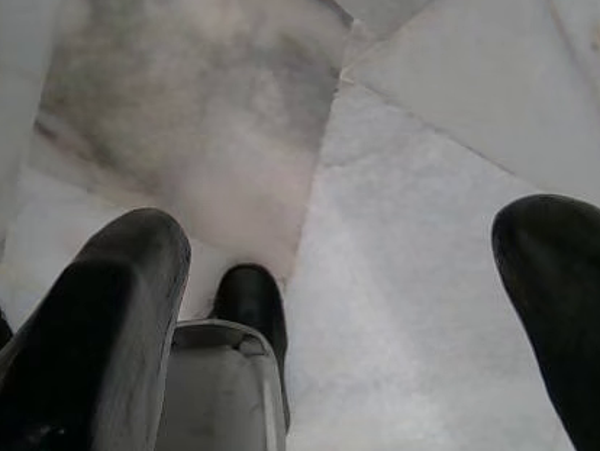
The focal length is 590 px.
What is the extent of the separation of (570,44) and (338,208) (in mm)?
299

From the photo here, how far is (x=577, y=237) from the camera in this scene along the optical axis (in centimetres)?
8.4

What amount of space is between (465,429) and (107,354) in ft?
2.198

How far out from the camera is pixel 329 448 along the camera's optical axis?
0.645 m

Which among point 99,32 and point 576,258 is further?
point 99,32

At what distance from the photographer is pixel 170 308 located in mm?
89

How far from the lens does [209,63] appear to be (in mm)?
596

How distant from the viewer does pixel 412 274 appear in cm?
64.0

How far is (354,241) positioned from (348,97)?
0.493 ft

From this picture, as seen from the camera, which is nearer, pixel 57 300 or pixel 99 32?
pixel 57 300

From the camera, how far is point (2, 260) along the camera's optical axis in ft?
1.935

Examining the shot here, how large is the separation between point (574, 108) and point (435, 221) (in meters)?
0.190

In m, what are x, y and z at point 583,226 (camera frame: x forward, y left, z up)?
(0.086, -0.039, 0.000)

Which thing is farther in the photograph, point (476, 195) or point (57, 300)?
point (476, 195)

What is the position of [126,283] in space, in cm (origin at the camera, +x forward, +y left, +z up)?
(7.0, 2.1, -0.7)

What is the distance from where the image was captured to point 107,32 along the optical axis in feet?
1.910

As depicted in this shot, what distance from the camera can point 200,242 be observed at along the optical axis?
611 mm

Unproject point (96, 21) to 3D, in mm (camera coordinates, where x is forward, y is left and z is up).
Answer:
(580, 210, 210)

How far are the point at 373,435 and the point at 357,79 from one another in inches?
14.96

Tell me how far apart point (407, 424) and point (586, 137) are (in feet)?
1.185

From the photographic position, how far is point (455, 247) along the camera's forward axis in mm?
644
